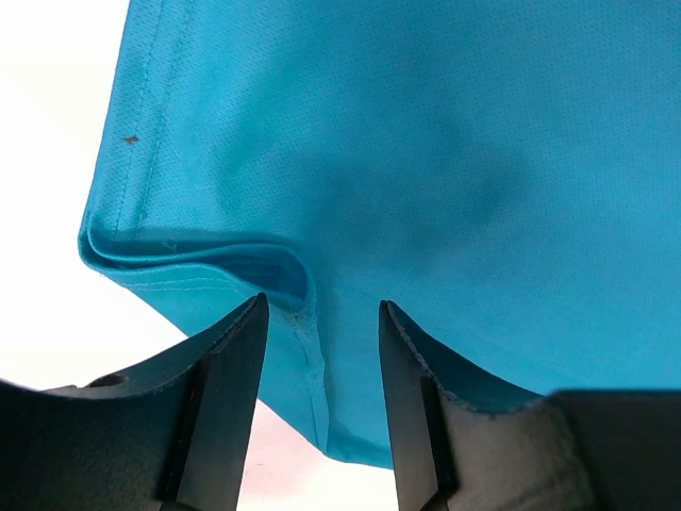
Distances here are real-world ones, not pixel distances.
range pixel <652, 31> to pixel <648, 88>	18 mm
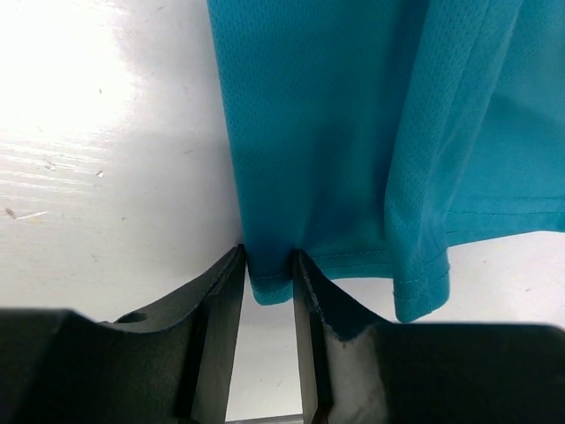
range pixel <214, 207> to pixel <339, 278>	71 mm
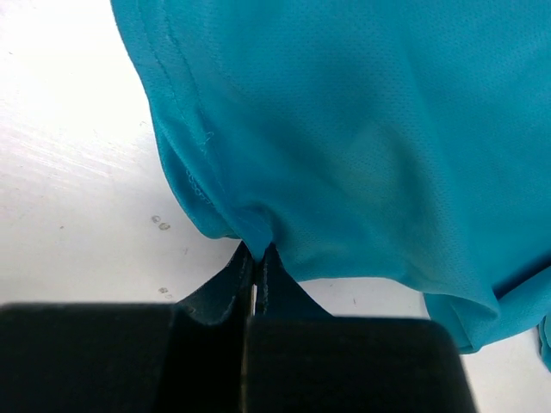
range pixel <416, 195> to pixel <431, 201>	6 mm
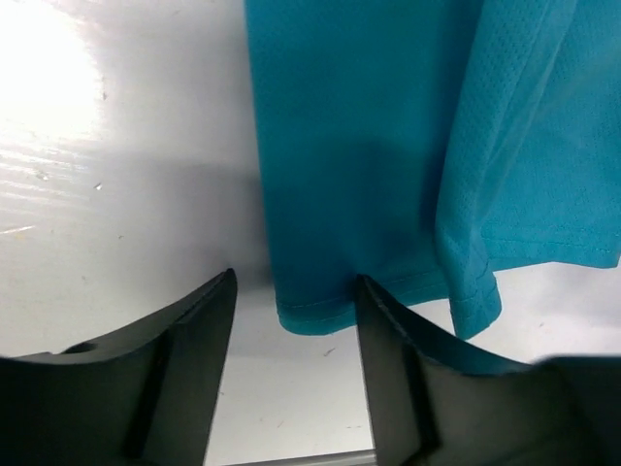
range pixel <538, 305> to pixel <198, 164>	215 mm
